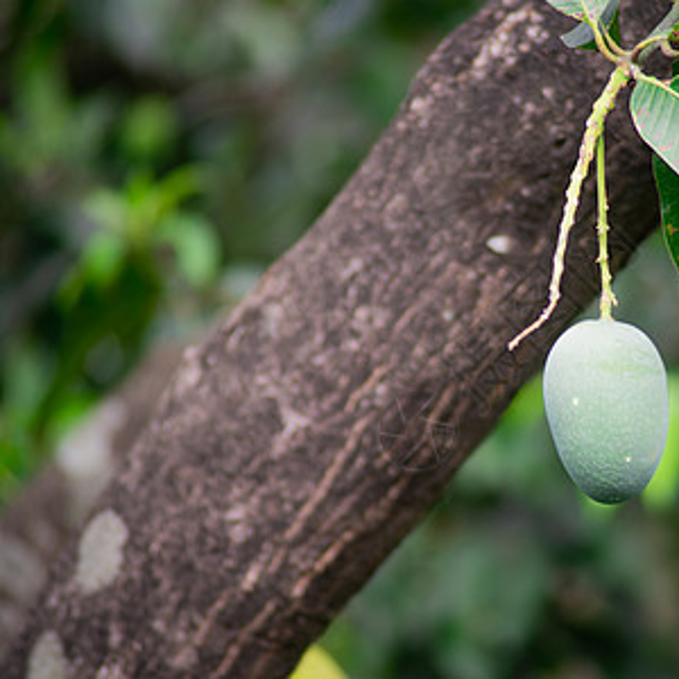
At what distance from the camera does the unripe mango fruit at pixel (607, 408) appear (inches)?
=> 28.7 in.
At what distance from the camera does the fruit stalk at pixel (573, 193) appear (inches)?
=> 28.1 in.
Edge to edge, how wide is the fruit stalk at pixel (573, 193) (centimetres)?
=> 0.5 cm.
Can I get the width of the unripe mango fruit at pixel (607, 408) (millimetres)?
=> 54 mm.
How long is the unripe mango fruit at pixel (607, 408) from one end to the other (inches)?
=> 3.2 in.
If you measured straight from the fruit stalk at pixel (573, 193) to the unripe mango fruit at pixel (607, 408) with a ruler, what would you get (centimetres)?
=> 9.6 cm.
